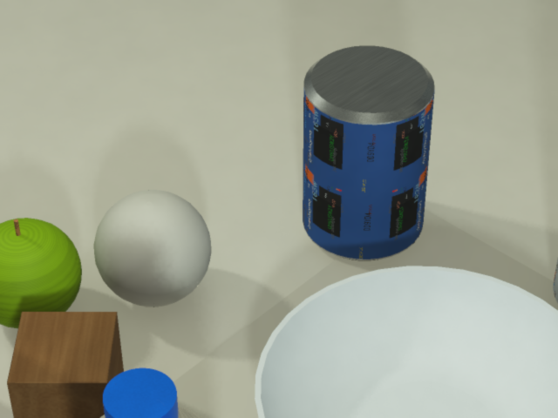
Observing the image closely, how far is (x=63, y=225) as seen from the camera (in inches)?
33.34

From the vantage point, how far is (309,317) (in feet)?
2.411

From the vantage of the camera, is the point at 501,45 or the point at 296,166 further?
the point at 501,45

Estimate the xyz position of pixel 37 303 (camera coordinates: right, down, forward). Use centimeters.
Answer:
(-13.1, 5.2, 74.6)

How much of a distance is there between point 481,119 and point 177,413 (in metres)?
0.434

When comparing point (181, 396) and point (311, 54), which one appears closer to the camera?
point (181, 396)

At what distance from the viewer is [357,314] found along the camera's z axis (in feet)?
2.460

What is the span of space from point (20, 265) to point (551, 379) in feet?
0.952

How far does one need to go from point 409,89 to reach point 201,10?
0.311 meters

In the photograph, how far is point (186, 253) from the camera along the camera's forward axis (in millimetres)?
755

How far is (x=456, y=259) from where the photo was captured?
0.819 m

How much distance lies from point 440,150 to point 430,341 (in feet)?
0.617

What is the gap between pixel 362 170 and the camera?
2.521 feet

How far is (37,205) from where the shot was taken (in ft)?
2.824

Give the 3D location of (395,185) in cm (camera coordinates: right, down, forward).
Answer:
(6.6, -1.4, 77.9)

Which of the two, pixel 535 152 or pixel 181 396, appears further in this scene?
pixel 535 152

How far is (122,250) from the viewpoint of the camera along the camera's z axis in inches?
29.53
